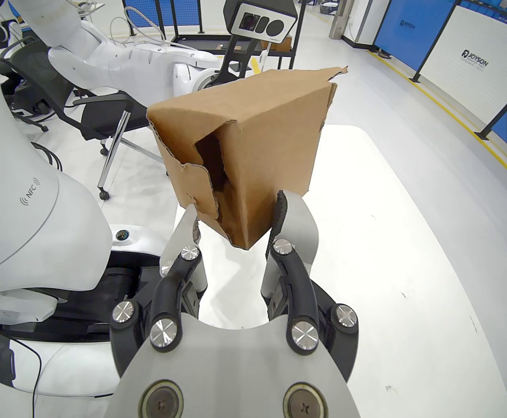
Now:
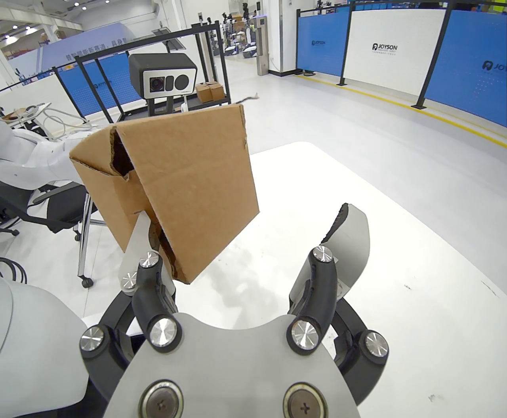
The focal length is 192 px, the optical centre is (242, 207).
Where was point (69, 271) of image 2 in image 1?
[90, 180]
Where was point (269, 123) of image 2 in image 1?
hidden
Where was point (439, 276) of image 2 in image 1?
[435, 299]
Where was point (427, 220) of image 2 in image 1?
[437, 250]
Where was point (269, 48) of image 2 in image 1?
[352, 11]
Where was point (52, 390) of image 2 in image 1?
[73, 274]
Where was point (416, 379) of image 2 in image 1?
[380, 372]
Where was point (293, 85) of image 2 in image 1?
[363, 62]
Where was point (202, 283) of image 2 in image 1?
hidden
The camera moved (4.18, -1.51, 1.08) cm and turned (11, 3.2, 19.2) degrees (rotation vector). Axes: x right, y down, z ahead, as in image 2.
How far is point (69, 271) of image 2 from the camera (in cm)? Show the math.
Same point in image 1: (90, 180)
Lens distortion: small
Without the rotation = (90, 180) rotated by (-11, -3.2, -19.2) degrees = (75, 273)
Shift in x = 75 - 69 = 6 px, too small to triangulate
Estimated depth ~ 128.3 cm
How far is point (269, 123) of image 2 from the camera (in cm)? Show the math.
Same point in image 1: hidden, so can't triangulate
Estimated depth ~ 241.4 cm
